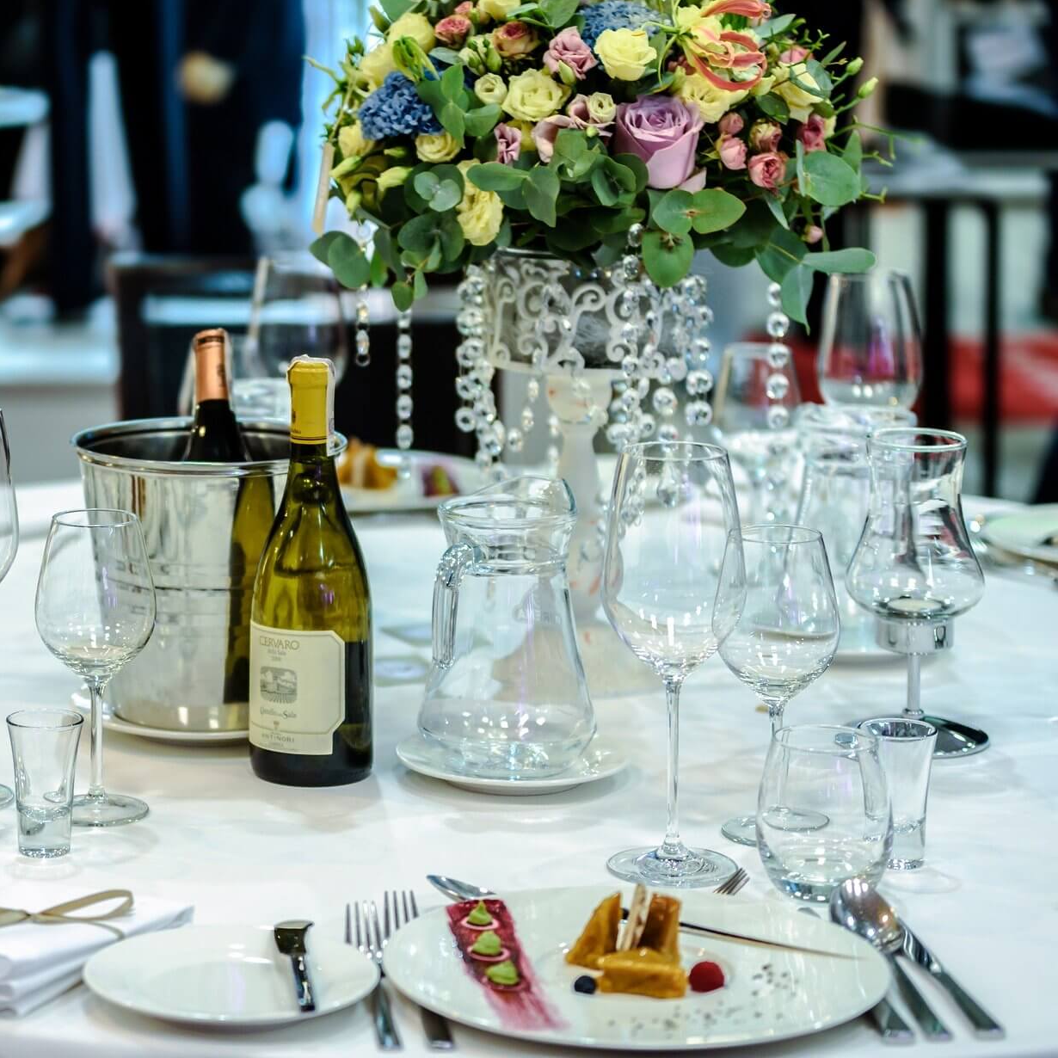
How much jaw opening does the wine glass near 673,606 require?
Probably around 8 cm.

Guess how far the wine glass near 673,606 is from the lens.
Looks like 179 cm.

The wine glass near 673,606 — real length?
Estimated 27 cm.

